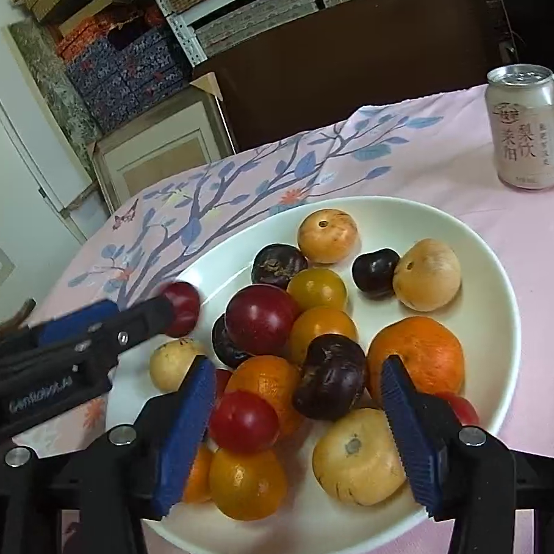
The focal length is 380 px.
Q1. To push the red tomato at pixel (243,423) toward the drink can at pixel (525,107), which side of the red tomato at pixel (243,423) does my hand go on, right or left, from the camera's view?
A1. left

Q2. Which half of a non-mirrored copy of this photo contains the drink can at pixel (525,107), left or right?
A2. right

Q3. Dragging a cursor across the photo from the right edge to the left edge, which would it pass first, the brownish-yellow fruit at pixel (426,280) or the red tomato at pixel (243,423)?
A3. the brownish-yellow fruit

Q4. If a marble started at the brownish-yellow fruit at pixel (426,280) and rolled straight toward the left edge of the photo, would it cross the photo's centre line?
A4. yes

